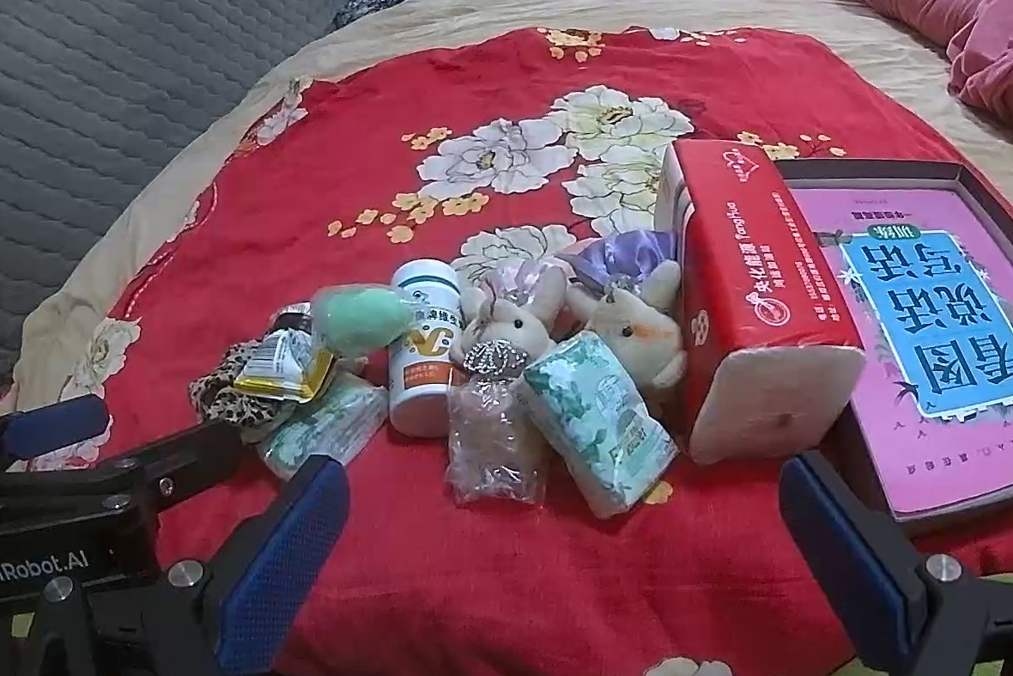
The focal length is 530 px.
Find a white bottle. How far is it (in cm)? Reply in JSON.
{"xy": [422, 370], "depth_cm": 27.1}
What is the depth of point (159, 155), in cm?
66.5
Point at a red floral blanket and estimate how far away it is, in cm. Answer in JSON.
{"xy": [527, 141], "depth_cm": 51.9}
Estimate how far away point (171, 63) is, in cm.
67.8
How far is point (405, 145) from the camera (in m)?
0.549
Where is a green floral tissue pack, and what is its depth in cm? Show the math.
Location: (579, 393)
Edges: (551, 351), (644, 494)
Span in the image = √((644 - 551)² + (494 - 351)²) = 171 px
Physical span ≈ 7.5 cm
Depth = focal length × physical span / span in the image = 530 × 7.5 / 171 = 23.2 cm
